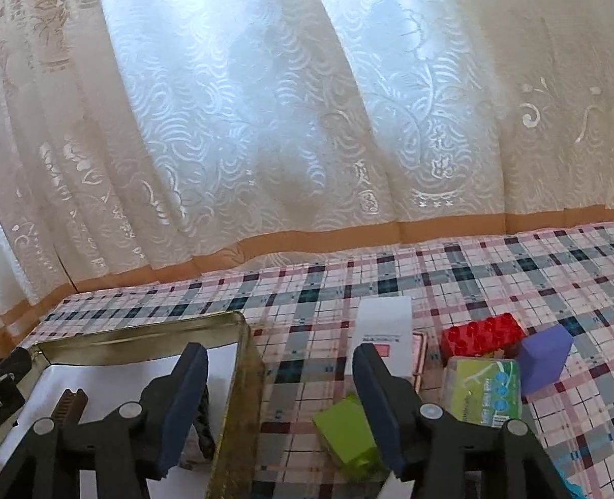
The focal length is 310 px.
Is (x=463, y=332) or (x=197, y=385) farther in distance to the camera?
(x=463, y=332)

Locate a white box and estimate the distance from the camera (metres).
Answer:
(382, 335), 0.192 metres

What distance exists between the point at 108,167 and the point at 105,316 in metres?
0.222

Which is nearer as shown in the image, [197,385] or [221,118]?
[197,385]

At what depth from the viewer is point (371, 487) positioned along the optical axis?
136 millimetres

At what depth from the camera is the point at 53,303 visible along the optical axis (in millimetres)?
497

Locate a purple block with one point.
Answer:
(547, 358)

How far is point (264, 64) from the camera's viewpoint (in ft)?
1.010

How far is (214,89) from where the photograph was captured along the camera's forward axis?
0.351 m

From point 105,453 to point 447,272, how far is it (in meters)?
0.329

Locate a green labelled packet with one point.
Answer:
(486, 391)

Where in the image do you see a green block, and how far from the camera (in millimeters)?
[346,432], 145 millimeters

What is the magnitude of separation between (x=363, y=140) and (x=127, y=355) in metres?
0.337

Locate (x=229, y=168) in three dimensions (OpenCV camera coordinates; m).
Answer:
(-0.098, -0.106, 0.387)

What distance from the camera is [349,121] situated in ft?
1.037

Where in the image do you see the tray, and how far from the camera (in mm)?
[240,376], 180 mm

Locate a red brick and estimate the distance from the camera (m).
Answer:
[481, 338], 0.193 m

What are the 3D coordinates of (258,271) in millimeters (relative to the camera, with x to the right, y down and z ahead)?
(-64, 29, 412)

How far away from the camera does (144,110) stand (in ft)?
1.038

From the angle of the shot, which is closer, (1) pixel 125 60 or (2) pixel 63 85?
(1) pixel 125 60

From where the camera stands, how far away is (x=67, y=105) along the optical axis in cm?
33.2

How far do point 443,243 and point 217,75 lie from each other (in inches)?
13.94

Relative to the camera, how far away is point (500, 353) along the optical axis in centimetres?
18.6
